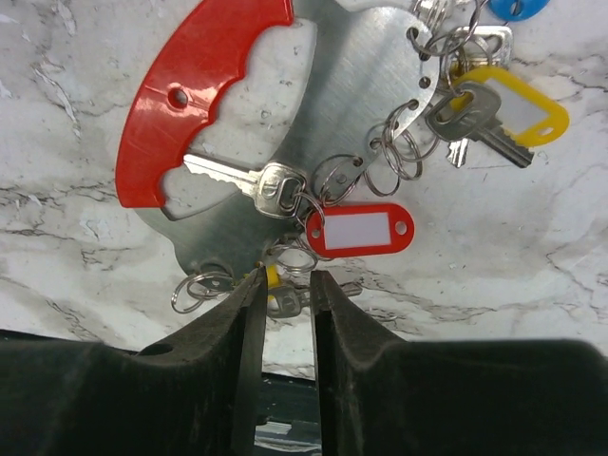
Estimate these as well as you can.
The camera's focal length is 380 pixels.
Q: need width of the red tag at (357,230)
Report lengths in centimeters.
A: 2.2
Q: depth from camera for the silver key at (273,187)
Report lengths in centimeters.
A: 16.5
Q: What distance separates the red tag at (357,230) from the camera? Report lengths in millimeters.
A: 164
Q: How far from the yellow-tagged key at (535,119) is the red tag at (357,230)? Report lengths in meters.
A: 0.080
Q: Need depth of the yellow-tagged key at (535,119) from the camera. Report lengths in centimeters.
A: 13.8
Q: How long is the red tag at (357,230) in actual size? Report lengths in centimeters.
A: 4.8
